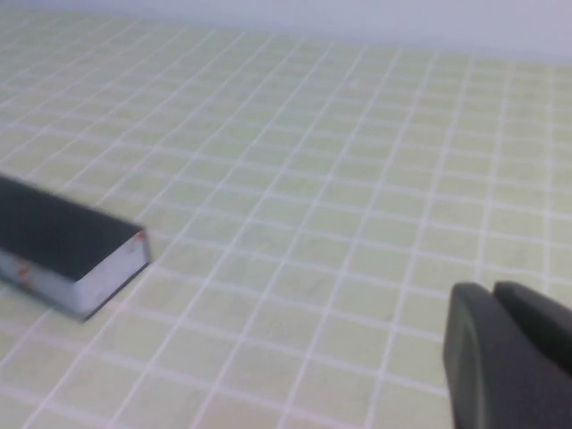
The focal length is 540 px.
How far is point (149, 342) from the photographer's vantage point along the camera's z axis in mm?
369

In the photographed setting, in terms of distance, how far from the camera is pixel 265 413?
0.328 meters

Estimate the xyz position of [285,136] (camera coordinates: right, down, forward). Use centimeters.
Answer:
(0.1, -9.7, 58.7)

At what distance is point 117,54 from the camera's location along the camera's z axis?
2.562 ft

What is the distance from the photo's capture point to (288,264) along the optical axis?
430mm

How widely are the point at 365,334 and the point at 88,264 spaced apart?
0.649ft

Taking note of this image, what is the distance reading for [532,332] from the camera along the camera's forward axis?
3.83 inches

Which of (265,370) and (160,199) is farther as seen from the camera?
(160,199)

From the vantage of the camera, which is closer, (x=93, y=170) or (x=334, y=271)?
(x=334, y=271)

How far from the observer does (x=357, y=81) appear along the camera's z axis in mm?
683

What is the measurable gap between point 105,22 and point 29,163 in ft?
1.354

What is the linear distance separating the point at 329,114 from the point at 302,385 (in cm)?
36.1

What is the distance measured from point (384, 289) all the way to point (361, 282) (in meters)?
0.018

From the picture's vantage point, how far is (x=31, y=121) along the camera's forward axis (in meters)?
0.633

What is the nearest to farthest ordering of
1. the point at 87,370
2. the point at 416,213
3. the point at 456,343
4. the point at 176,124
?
the point at 456,343, the point at 87,370, the point at 416,213, the point at 176,124

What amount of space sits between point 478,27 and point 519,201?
0.341m

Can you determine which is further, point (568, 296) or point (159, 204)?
point (159, 204)

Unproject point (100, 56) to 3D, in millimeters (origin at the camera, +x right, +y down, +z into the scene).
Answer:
(-260, -240, 775)

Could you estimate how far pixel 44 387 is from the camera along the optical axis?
0.339 metres

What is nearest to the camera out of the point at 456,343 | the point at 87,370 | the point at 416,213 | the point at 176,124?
the point at 456,343

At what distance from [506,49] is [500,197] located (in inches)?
12.95

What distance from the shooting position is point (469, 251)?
438mm

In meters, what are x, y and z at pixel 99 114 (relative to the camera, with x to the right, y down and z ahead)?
(-0.217, -0.131, 0.640)
